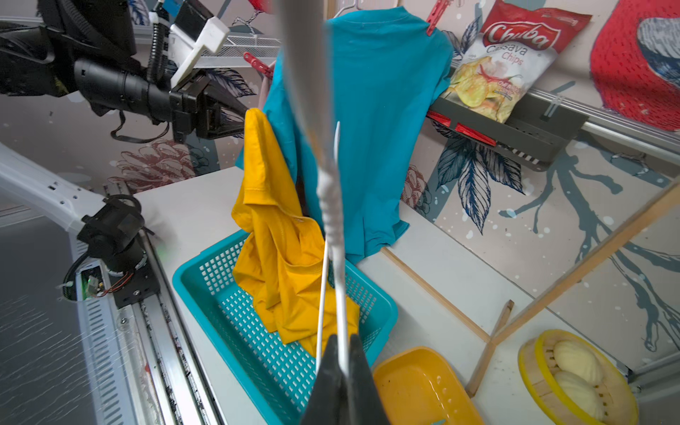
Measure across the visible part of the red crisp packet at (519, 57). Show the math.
True size ≈ 16.3 cm
Opposite edges: (479, 33), (543, 71)
Apparent size = √((543 − 479)² + (71 − 33)²) = 74 px
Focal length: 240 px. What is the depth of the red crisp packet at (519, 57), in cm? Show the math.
Distance from the camera = focal length × true size / apparent size = 240 × 16.3 / 74 = 52.9 cm
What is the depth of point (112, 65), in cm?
27.9
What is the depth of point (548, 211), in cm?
61.4
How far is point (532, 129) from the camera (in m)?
0.524
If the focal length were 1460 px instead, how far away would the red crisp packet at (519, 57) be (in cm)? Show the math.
Distance from the camera = focal length × true size / apparent size = 1460 × 16.3 / 74 = 321.6 cm
